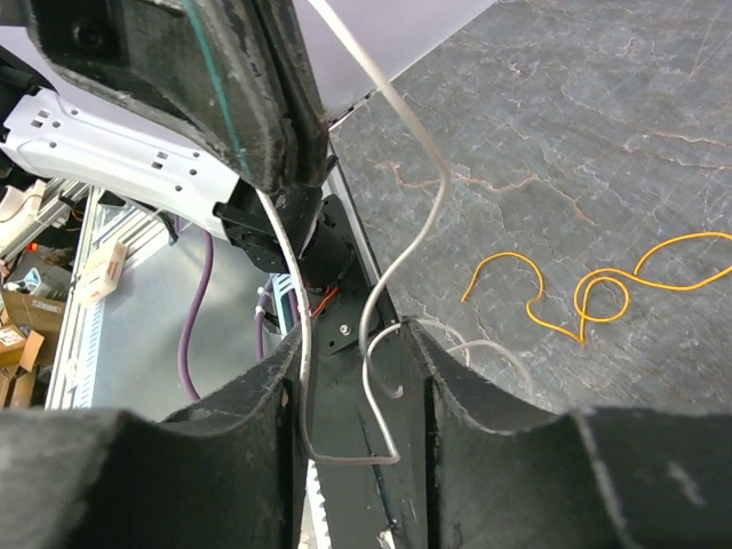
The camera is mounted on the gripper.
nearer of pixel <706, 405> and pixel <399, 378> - Pixel <706, 405>
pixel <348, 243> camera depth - 483 mm
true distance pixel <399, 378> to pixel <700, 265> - 235 mm
